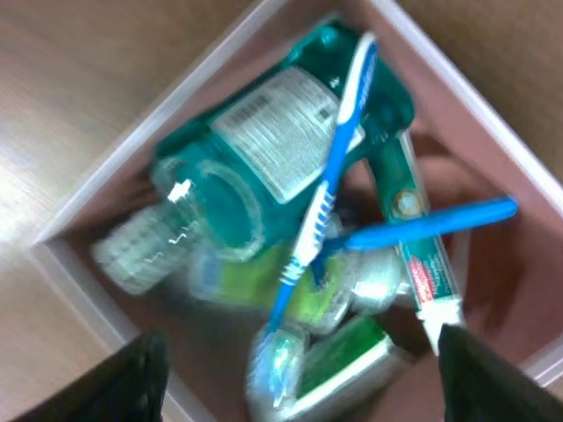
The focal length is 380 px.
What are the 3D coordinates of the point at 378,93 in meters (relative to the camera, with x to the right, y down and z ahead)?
(0.053, -0.064, 0.206)

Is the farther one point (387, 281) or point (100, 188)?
point (387, 281)

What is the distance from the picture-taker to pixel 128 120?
0.888 feet

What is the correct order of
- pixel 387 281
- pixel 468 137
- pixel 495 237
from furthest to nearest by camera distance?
pixel 495 237 → pixel 387 281 → pixel 468 137

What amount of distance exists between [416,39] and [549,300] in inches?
5.34

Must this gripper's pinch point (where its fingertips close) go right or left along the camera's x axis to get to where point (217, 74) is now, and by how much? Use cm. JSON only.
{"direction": "left", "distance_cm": 3.2}

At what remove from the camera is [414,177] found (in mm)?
218

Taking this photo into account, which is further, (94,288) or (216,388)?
(216,388)

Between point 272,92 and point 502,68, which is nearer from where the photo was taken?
point 272,92

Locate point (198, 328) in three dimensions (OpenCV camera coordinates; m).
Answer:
(-0.051, 0.073, 0.237)

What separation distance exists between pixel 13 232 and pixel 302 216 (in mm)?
235

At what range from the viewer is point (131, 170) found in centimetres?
19.1

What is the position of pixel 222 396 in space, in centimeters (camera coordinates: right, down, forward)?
(-3.2, 10.1, 20.8)

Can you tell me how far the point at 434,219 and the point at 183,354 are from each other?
151 mm

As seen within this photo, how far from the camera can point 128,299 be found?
20.0 cm

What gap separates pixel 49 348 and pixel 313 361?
212 millimetres

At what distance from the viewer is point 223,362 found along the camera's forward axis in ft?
0.764

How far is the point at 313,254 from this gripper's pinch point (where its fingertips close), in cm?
9.2

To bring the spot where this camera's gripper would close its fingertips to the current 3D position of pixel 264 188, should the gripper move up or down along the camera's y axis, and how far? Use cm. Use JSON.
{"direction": "up", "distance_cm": 4.6}

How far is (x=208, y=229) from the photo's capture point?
183 millimetres

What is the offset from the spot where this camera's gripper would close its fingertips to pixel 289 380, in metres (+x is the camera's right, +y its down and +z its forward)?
(0.001, 0.057, 0.111)

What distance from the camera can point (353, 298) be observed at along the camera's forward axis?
212 mm

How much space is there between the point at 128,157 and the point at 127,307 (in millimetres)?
76

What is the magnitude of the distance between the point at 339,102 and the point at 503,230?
12.9 centimetres

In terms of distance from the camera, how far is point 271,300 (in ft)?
0.689

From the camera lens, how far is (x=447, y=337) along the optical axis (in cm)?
8.8

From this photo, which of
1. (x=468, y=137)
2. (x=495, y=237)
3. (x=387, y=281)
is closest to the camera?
(x=468, y=137)
